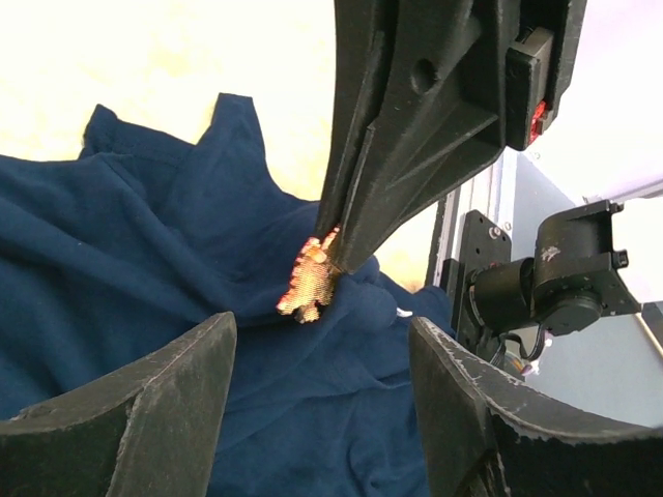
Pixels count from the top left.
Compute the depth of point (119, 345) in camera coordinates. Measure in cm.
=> 24.3 cm
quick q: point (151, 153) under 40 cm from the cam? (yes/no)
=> Yes
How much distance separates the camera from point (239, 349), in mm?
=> 242 mm
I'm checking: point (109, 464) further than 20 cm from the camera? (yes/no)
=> No
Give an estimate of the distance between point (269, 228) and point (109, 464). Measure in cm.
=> 23.5 cm
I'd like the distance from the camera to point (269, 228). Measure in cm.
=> 29.9 cm
